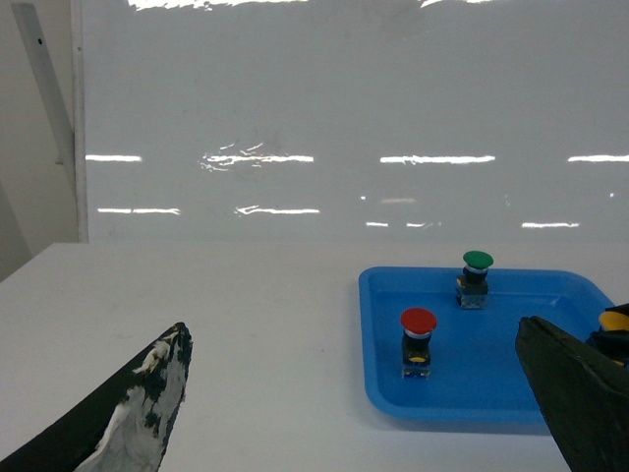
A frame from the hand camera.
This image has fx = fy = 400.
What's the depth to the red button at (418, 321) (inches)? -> Maybe 16.3 in.
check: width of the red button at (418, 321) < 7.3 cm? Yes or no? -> yes
